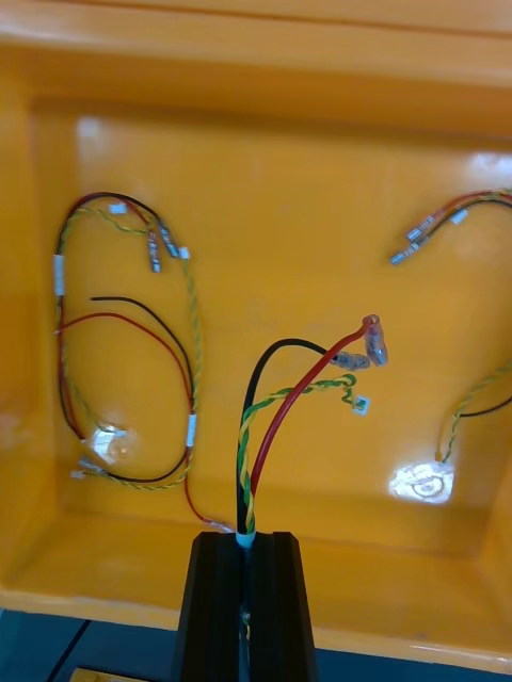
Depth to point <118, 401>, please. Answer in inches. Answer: I'd estimate 10.7 in.
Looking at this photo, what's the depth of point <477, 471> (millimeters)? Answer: Depth: 273 mm.
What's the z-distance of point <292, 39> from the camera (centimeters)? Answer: Roughly 15.0 cm.
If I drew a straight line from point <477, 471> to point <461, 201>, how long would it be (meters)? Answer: Looks like 0.172 m.
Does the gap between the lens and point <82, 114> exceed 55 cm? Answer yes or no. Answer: No.
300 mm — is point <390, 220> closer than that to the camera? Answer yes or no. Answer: Yes.
